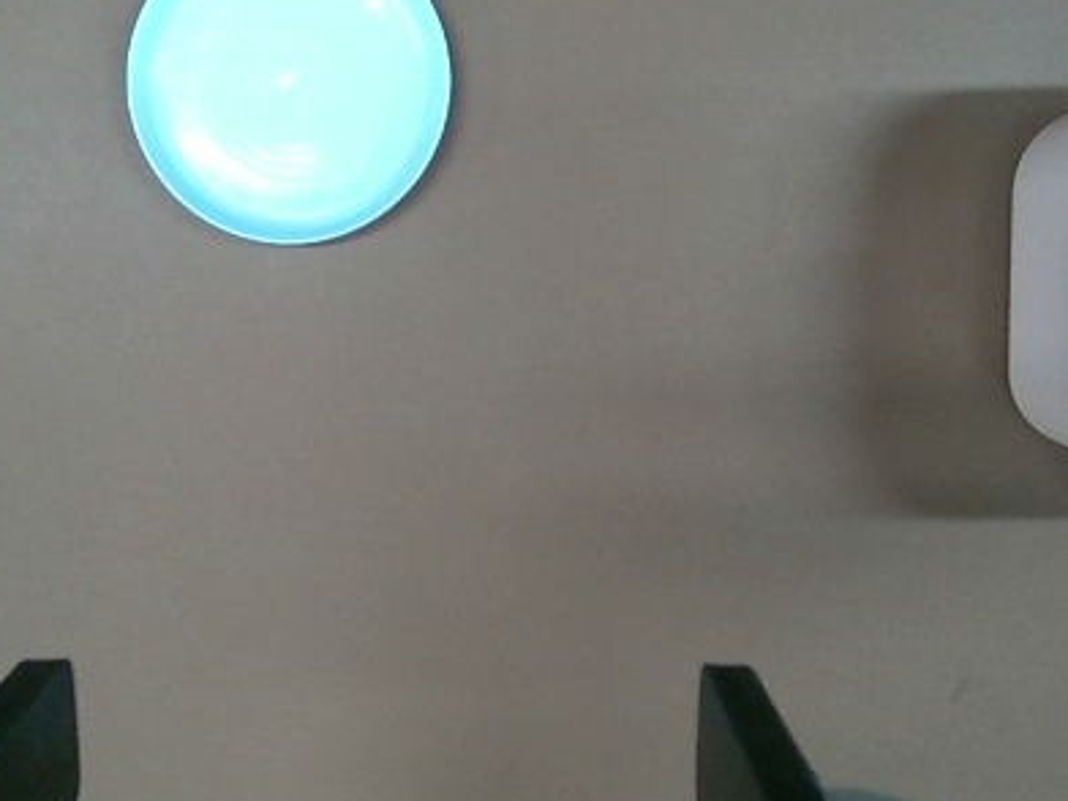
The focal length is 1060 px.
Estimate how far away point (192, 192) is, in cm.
61.1
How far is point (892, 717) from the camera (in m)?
0.649
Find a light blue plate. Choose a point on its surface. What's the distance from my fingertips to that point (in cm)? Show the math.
Where the fingertips would meet: at (386, 724), depth ≈ 16.4 cm
Light blue plate: at (290, 55), depth ≈ 61.6 cm
Ahead = object depth - fingertip depth = 61.6 - 16.4 = 45.2 cm
Right of the fingertips ≈ -8.5 cm
Down from the fingertips ≈ -21.9 cm
Total distance = √(ahead² + right² + down²) = √(45.2² + (-8.5)² + (-21.9)²) = 50.9 cm
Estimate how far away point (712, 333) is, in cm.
63.2
